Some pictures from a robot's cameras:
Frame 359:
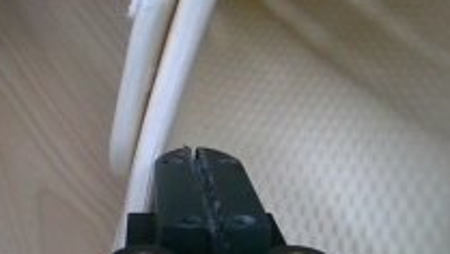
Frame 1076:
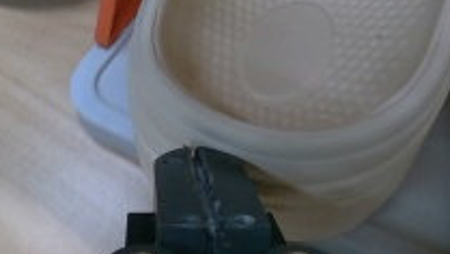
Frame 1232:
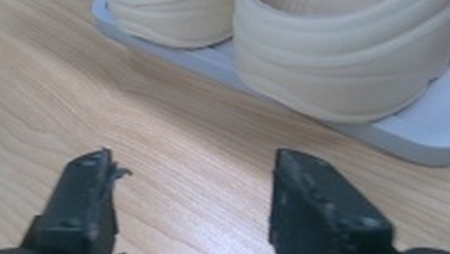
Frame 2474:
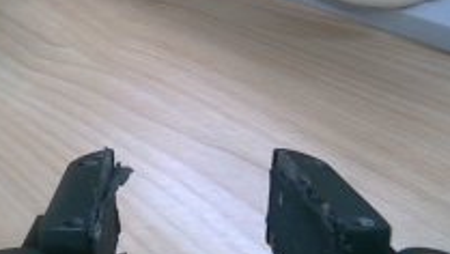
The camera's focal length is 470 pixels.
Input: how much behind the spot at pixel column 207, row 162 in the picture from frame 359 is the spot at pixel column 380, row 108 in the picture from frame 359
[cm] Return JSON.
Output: {"result_cm": 8.3}
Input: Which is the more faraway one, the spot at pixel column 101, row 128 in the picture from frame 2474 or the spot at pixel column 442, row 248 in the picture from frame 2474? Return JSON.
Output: {"result": "spot at pixel column 101, row 128 in the picture from frame 2474"}
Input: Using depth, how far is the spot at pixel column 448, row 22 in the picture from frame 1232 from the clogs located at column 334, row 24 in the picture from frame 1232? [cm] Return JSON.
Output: {"result_cm": 4.9}
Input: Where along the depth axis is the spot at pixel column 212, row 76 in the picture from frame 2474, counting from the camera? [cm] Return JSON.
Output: {"result_cm": 21.7}
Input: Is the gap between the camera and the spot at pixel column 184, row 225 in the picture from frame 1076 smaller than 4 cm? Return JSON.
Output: {"result": false}
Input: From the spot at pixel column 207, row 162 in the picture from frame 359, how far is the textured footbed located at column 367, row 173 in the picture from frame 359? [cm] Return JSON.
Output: {"result_cm": 8.8}
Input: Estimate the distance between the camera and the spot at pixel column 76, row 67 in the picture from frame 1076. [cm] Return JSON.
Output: {"result_cm": 19.1}
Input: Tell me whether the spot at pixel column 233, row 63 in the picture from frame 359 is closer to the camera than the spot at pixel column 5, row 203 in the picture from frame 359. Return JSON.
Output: {"result": false}
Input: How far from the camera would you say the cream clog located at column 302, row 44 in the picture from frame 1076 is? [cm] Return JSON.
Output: {"result_cm": 12.9}
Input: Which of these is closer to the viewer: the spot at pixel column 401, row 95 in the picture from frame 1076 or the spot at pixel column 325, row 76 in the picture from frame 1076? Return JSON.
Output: {"result": "spot at pixel column 401, row 95 in the picture from frame 1076"}
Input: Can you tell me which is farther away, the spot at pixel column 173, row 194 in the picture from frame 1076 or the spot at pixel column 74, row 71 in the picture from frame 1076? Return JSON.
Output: {"result": "spot at pixel column 74, row 71 in the picture from frame 1076"}
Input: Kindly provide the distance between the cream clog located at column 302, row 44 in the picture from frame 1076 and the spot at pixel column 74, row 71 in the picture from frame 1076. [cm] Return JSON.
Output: {"result_cm": 9.0}
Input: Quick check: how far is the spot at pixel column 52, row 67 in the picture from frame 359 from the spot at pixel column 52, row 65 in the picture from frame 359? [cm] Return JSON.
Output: {"result_cm": 0.1}
